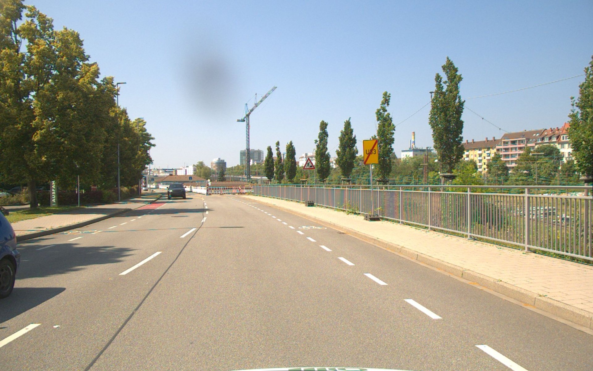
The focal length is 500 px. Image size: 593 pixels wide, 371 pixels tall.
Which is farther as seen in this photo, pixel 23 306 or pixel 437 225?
pixel 437 225

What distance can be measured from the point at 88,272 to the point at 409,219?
36.0 ft

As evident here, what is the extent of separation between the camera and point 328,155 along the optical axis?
1490 inches

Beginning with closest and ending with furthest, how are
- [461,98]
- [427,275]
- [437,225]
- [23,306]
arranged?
[23,306] → [427,275] → [437,225] → [461,98]

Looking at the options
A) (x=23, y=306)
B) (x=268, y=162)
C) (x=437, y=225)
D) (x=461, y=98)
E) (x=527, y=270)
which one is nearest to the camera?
(x=23, y=306)

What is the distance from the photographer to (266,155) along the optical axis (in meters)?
65.8

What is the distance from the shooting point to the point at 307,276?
8296mm

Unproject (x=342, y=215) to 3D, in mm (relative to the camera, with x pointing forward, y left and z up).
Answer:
(22412, -1868, -1396)

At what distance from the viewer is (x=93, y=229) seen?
18217 millimetres

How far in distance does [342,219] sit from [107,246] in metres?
9.62

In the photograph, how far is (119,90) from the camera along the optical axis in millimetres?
28146

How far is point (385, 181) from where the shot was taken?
946 inches

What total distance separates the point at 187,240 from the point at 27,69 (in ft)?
56.0

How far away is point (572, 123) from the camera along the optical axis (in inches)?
407

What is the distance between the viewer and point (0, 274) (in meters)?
6.72

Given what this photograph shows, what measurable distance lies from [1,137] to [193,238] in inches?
650

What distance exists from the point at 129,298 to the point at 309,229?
1070 centimetres

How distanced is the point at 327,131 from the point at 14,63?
21201mm

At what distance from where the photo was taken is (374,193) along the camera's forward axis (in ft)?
67.8

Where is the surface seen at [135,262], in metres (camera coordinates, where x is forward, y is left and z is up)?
(9.90, 3.29, -1.50)

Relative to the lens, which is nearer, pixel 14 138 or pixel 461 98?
pixel 461 98

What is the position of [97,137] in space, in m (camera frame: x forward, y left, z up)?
(27.74, 11.36, 2.40)

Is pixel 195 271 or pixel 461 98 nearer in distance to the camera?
pixel 195 271
